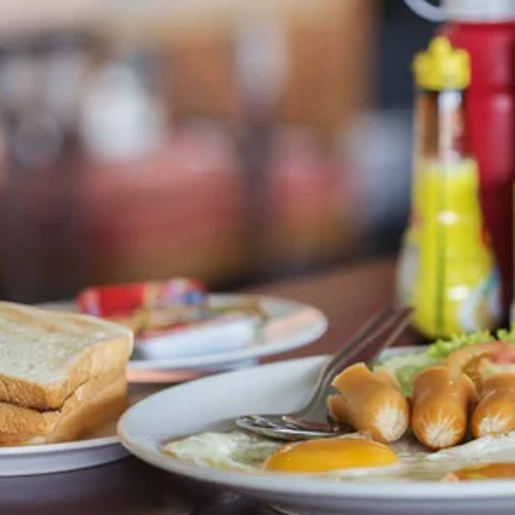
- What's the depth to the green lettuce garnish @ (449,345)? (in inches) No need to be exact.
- Approx. 48 in.
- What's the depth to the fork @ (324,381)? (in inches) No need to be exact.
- Approx. 47 in.
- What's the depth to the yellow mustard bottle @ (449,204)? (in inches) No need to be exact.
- Approx. 56 in.
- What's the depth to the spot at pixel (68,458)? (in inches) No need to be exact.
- Approx. 45 in.
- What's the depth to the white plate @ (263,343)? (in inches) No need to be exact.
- Approx. 53 in.
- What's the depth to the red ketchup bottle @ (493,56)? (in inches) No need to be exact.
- Approx. 57 in.
